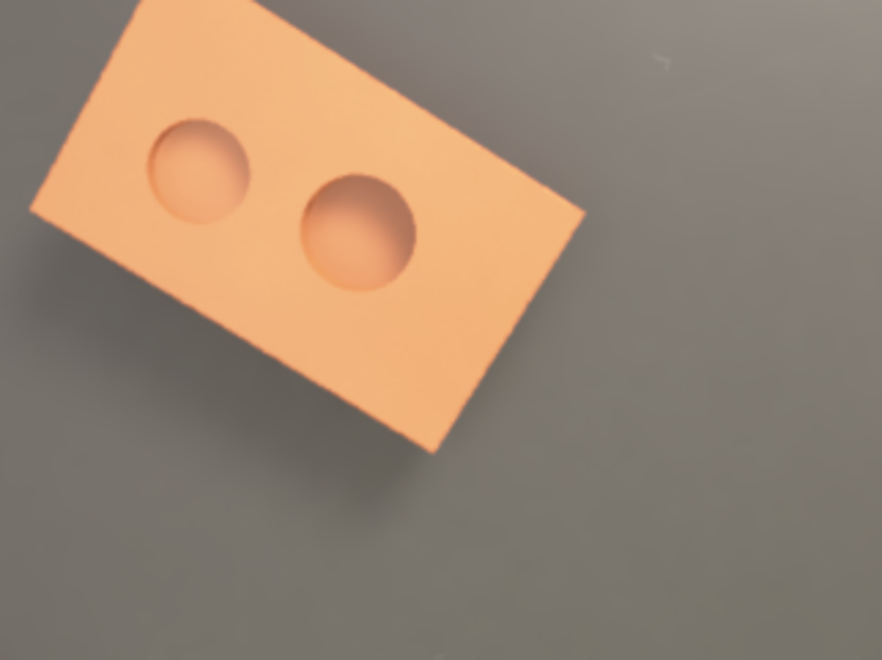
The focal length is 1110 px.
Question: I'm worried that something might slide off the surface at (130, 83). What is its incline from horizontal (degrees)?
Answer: 0 degrees

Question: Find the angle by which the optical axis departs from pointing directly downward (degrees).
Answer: 8 degrees

